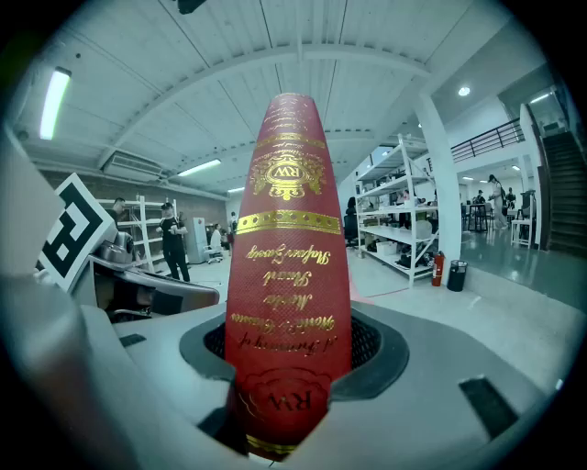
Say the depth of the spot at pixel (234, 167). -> 375cm
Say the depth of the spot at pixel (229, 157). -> 287cm
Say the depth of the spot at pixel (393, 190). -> 228cm
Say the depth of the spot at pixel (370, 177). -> 275cm
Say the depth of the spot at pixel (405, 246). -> 208cm
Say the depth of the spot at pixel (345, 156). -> 380cm
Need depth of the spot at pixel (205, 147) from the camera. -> 242cm
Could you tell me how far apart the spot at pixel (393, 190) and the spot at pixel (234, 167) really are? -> 415cm
